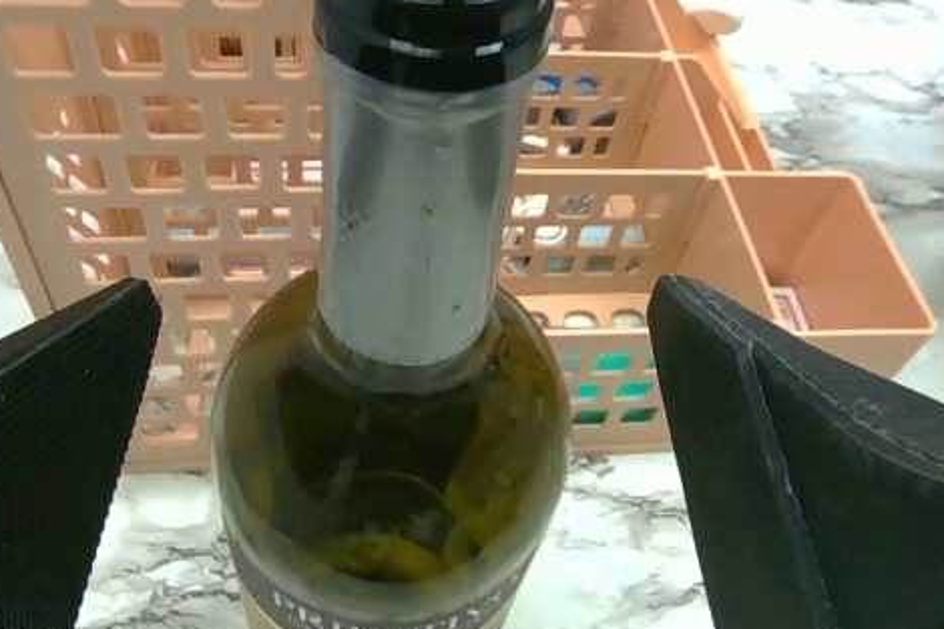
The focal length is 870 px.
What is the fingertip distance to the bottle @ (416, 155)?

My estimate: 49 millimetres.

